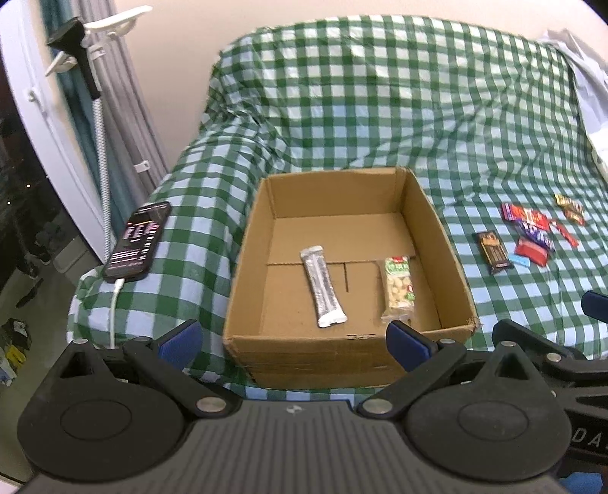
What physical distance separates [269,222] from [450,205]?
1.345ft

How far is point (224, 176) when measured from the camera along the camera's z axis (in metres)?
0.520

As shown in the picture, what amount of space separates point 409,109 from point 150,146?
0.890 meters

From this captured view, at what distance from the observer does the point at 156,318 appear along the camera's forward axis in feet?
0.971

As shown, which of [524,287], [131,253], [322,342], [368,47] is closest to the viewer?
[322,342]

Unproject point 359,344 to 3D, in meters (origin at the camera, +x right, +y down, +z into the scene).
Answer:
(0.064, 0.091, 0.271)

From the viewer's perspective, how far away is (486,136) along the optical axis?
1.959 feet

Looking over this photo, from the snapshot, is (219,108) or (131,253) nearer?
(131,253)

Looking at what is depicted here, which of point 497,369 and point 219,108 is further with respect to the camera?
point 219,108

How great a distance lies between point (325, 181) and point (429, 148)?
0.318 m

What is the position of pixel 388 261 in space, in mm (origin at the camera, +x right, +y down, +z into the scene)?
(145, 12, 430)

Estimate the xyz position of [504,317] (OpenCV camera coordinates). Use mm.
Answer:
(339, 103, 361)

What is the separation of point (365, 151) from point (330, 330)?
498 millimetres

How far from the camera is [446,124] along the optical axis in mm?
587

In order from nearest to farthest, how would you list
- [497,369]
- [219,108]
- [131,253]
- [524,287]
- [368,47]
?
[497,369] < [131,253] < [524,287] < [368,47] < [219,108]

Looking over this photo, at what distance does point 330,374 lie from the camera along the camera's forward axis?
1.057ft

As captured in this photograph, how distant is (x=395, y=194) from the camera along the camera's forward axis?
0.518 m

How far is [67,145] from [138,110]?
0.299m

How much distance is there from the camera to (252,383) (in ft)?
1.225

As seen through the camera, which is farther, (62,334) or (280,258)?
(62,334)

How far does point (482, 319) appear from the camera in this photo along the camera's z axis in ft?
1.219

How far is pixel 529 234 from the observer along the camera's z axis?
1.514ft

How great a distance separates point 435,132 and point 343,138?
245 millimetres
